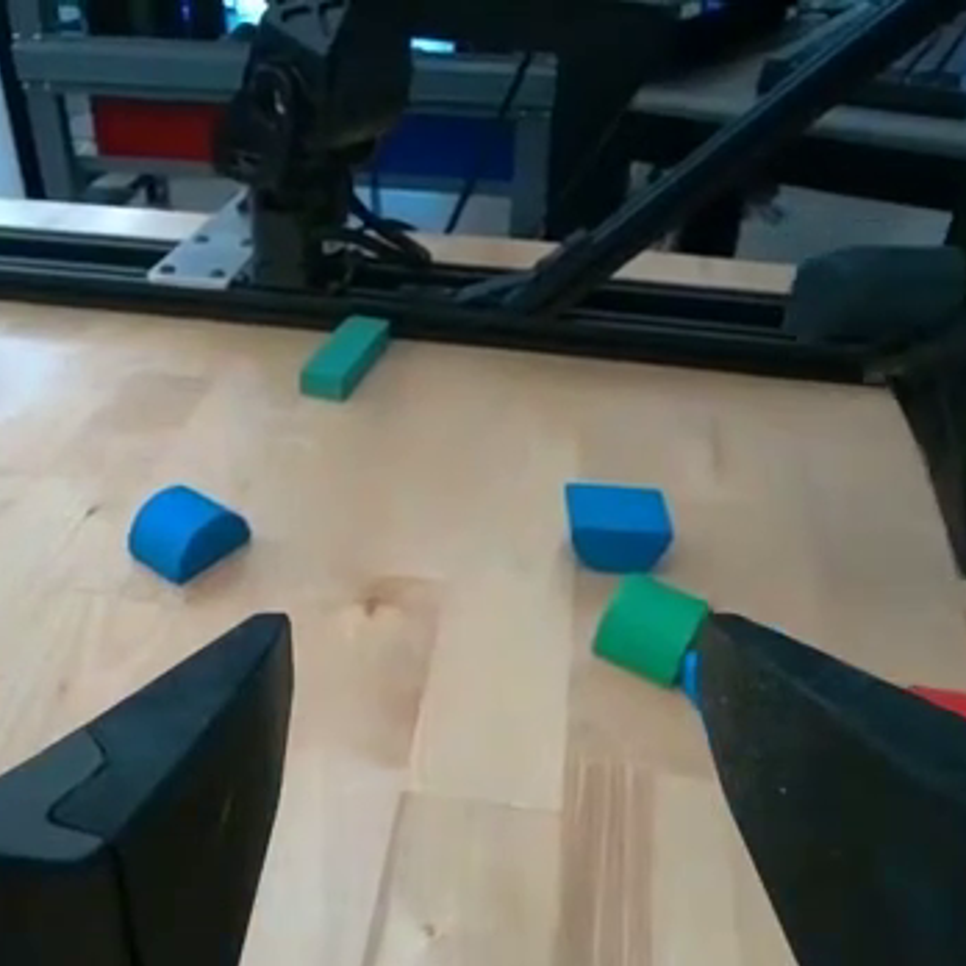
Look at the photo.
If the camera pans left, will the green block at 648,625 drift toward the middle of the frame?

no

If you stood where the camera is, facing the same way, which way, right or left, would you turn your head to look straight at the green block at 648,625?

right

